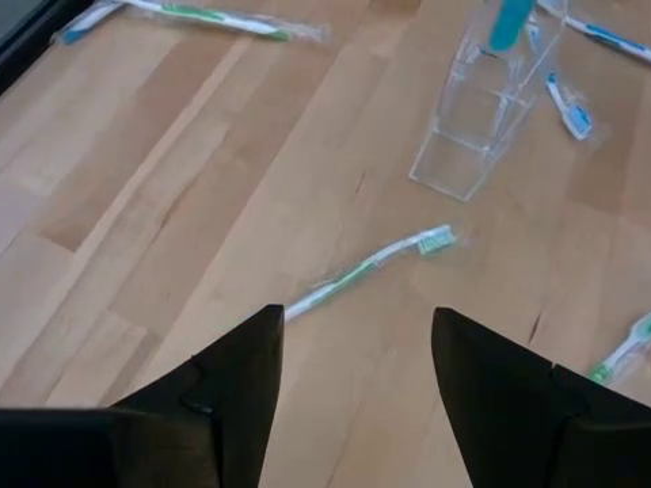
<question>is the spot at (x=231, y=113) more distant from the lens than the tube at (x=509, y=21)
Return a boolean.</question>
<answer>True</answer>
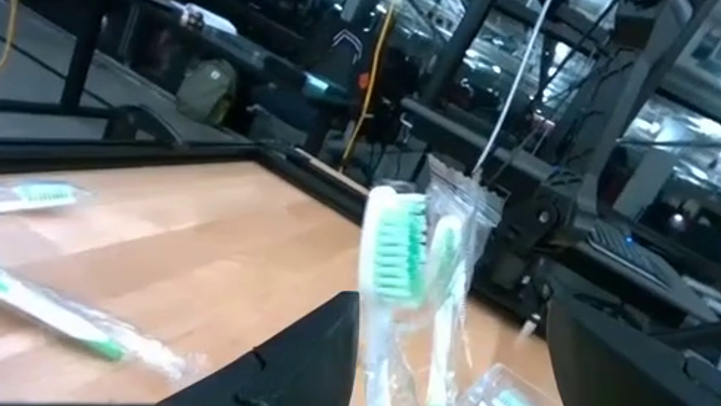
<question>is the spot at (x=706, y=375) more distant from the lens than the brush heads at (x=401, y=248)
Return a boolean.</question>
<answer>False</answer>
